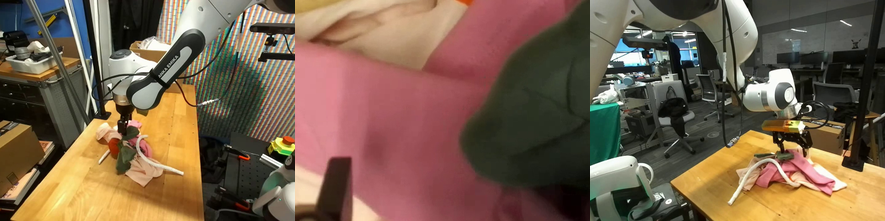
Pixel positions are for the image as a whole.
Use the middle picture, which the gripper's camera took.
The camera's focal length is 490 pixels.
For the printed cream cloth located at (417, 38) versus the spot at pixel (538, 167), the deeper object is the printed cream cloth located at (417, 38).
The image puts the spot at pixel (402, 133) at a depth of 196 millimetres.
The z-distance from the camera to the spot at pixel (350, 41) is 240 millimetres.
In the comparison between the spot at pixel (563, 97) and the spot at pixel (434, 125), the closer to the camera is the spot at pixel (563, 97).
